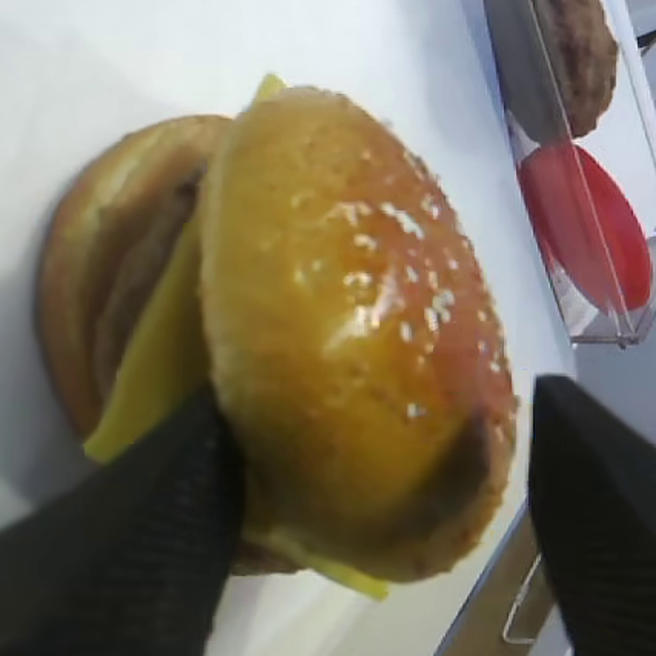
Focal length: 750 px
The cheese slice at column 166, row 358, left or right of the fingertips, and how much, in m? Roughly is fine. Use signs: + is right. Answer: -0.04
